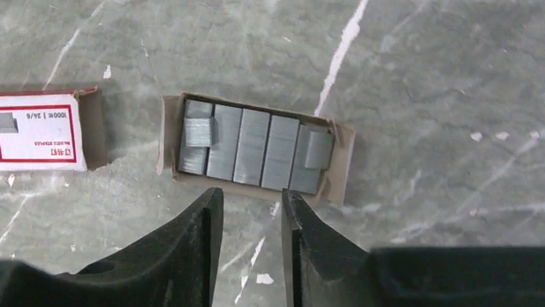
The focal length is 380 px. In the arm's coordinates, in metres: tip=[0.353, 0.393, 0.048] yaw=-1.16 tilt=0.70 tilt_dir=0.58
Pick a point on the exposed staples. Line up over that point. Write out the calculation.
Exposed staples: pixel (252, 149)
Spot straight below the gripper: (264, 177)
Offset right in the image ≈ -0.005 m
Offset up in the image ≈ 0.013 m
Image right, in the arm's axes = (cos(yaw), sin(yaw)) = (cos(-1.16), sin(-1.16)) = (0.399, -0.917)
Image up, in the arm's axes = (-sin(yaw), cos(yaw)) = (0.917, 0.399)
Move = offset right · image right + offset up · image up = -0.005 · (0.399, -0.917) + 0.013 · (0.917, 0.399) = (0.010, 0.010) m
Goal = tip + move = (0.353, 0.393) + (0.010, 0.010) = (0.363, 0.403) m
Distance to move = √(0.010² + 0.010²) = 0.014 m
Already lined up (within 0.02 m)? 0.014 < 0.02, so yes
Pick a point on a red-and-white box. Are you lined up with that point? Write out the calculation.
Red-and-white box: pixel (22, 132)
Spot straight below the gripper: (264, 177)
Offset right in the image ≈ -0.113 m
Offset up in the image ≈ 0.021 m
Image right, in the arm's axes = (cos(yaw), sin(yaw)) = (cos(-1.16), sin(-1.16)) = (0.399, -0.917)
Image up, in the arm's axes = (-sin(yaw), cos(yaw)) = (0.917, 0.399)
Move = offset right · image right + offset up · image up = -0.113 · (0.399, -0.917) + 0.021 · (0.917, 0.399) = (-0.026, 0.112) m
Goal = tip + move = (0.353, 0.393) + (-0.026, 0.112) = (0.327, 0.505) m
Distance to move = √((-0.026)² + 0.112²) = 0.115 m
Lined up (within 0.02 m)? 0.115 ≥ 0.02, so no
